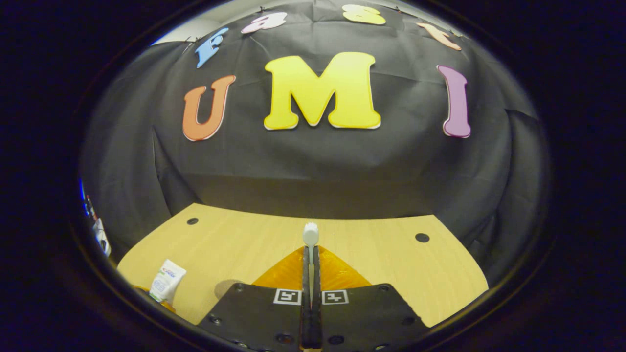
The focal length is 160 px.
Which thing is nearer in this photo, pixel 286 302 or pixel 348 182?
pixel 286 302

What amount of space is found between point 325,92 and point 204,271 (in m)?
0.65

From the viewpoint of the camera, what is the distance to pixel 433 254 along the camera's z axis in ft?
1.03

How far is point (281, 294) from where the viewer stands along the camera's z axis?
6.8 cm

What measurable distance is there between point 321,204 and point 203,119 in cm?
60.6

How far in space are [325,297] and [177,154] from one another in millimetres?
819

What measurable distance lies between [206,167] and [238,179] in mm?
167

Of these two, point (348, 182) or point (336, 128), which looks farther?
point (348, 182)

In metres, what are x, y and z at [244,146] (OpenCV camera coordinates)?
(-0.220, -0.173, 0.493)

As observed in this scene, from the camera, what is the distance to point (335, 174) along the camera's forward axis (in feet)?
1.53

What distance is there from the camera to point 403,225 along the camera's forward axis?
0.47 metres

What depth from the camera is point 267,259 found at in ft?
1.20

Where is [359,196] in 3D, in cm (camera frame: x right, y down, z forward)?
(15.5, 1.6, 48.7)

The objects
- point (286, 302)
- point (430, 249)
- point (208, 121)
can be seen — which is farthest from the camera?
point (208, 121)

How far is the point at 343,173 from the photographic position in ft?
1.51

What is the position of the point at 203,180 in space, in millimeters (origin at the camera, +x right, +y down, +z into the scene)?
(-447, -54, 565)

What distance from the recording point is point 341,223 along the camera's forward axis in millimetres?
523

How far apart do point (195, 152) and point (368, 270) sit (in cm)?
75.8

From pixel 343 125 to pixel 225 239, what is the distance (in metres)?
0.52

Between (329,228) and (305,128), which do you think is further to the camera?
(329,228)

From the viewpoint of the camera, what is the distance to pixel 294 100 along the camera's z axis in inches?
16.34

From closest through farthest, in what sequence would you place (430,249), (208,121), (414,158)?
1. (430,249)
2. (414,158)
3. (208,121)

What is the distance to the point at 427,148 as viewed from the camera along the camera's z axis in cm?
37.7
